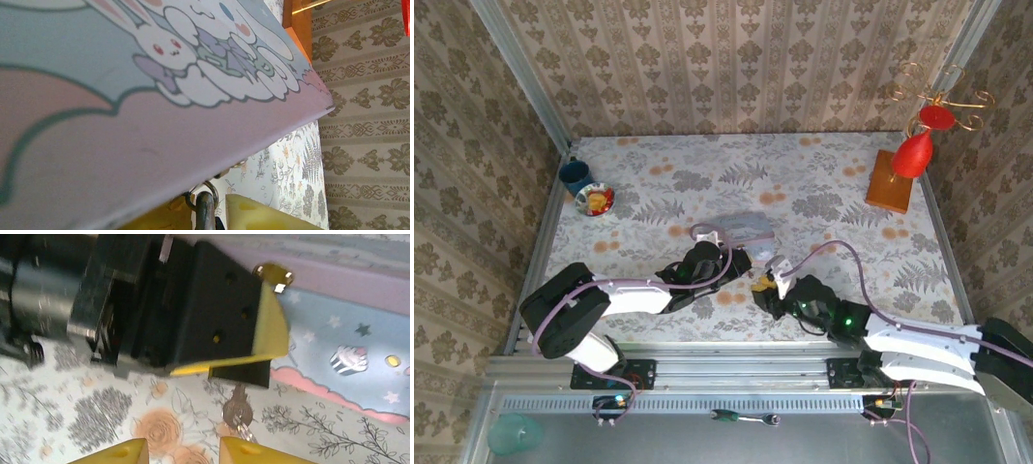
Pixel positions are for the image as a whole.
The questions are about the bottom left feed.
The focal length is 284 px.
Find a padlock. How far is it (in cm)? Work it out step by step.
Position in the image: (272, 276)
Endpoints: (262, 264), (287, 286)
Apparent span = √((287 − 262)² + (286 − 264)²) = 33 px
True span ≈ 1.8 cm
Distance from the camera = focal length × true span ÷ apparent span = 284 × 1.8 ÷ 33 = 15.5 cm
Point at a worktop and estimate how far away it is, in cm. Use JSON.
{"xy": [113, 409], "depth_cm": 25.8}
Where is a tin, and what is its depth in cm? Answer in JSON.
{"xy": [352, 337], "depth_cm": 14.0}
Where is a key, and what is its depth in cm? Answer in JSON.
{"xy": [238, 413], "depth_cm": 22.7}
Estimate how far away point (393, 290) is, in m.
0.123
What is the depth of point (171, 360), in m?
0.115
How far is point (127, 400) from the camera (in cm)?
26.1
